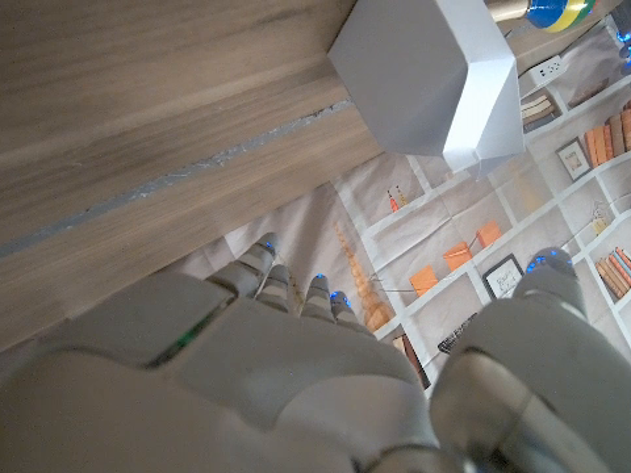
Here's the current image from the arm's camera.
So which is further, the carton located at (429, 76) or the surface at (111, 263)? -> The surface at (111, 263)
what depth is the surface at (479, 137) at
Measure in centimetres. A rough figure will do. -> 19 cm
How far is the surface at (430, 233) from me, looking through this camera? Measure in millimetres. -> 567 mm
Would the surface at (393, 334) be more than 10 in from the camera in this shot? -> Yes
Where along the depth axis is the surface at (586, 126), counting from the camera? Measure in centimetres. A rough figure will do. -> 68 cm
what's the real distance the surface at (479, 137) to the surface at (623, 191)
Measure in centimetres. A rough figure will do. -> 87 cm
